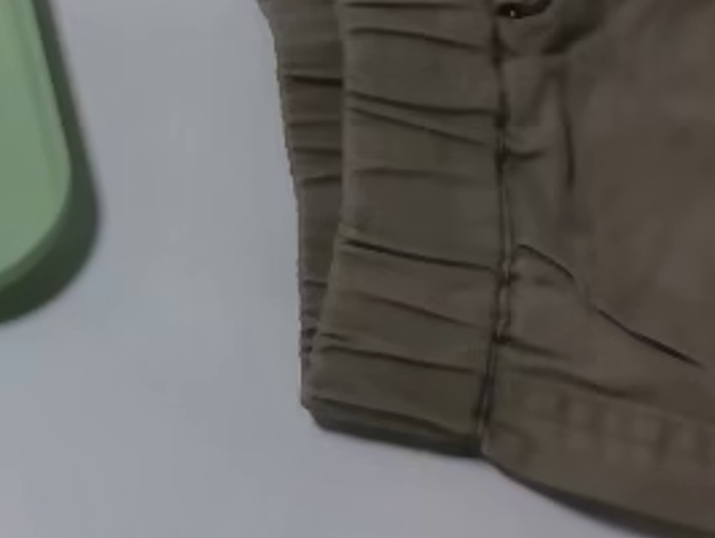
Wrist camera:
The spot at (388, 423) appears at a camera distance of 14.9 inches.
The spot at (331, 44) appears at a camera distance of 16.6 inches.
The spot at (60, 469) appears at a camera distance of 14.7 inches.
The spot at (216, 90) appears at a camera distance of 17.1 inches.
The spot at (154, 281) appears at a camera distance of 15.8 inches.
